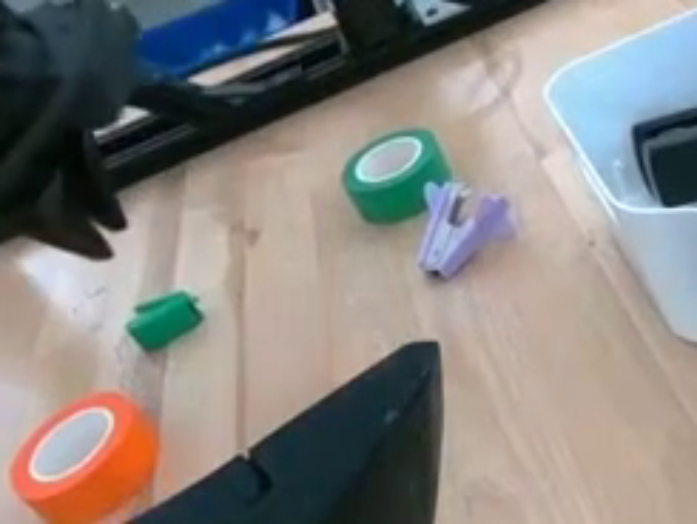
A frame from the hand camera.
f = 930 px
[request] Need the farther of point x=610, y=274 and point x=209, y=18 from the camera. Answer in a sentence.
[reply] Ranking point x=610, y=274 and point x=209, y=18 by depth, the farther comes out as point x=209, y=18.
[request] What's the distance from my viewpoint to point x=519, y=377? A rough figure will do. Answer in a sentence.
[reply] The camera sees point x=519, y=377 at a depth of 40 cm.
[request] How far from point x=473, y=311 is point x=547, y=138? A rough figure will do. Answer in a sentence.
[reply] From point x=547, y=138 to point x=473, y=311 it is 15 cm.
[request] From the camera's viewpoint, is point x=547, y=138 closer in than point x=473, y=311? True or false?
[reply] false
[request] Estimate the camera's range to point x=66, y=166. A rough figure will do. Answer in a sentence.
[reply] Looking through the camera, point x=66, y=166 is about 47 cm away.
